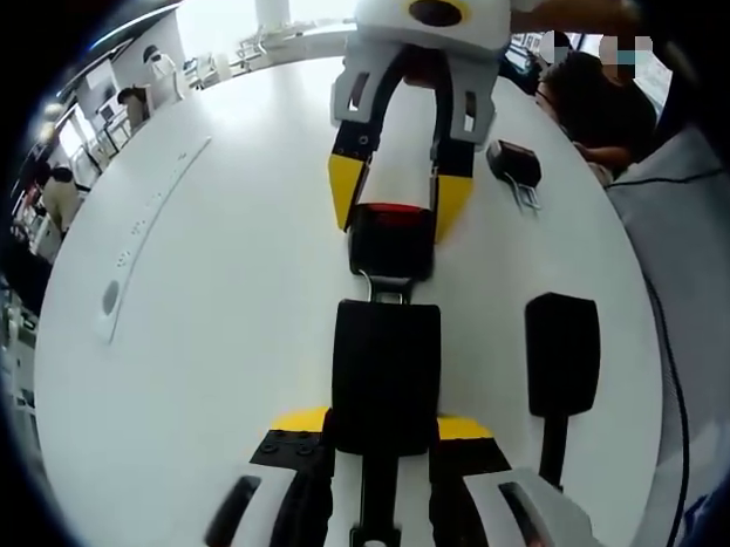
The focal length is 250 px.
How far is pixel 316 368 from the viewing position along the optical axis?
0.128 meters

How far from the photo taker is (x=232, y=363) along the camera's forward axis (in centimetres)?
12.9

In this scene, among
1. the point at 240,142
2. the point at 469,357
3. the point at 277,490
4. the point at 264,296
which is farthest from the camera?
the point at 240,142

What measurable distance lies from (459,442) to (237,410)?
12.1 centimetres

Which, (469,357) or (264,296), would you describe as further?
(264,296)

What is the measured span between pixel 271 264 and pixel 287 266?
0.041ft

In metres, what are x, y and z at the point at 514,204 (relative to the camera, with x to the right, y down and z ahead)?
(0.129, -0.063, 0.183)

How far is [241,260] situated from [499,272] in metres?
0.181

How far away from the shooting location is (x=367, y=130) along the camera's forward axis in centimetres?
12.5

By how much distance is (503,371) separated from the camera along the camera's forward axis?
0.402 ft

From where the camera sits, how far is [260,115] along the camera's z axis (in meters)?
0.272

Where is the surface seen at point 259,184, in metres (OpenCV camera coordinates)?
(-0.094, -0.081, 0.198)

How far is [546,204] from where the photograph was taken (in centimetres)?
18.5

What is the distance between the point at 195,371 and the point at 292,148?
0.708ft

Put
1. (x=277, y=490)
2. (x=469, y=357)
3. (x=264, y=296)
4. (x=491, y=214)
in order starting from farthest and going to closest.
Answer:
(x=491, y=214) > (x=264, y=296) > (x=469, y=357) > (x=277, y=490)

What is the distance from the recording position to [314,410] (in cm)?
9.6

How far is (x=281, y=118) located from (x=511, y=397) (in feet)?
1.188

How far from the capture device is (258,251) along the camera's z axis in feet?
0.542

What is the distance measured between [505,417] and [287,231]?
7.44 inches

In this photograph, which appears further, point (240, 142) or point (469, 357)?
point (240, 142)

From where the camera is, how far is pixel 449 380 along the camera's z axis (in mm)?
123

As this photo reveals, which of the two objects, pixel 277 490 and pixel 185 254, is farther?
pixel 185 254

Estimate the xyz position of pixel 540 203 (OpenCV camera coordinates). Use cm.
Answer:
(16.4, -7.1, 18.5)
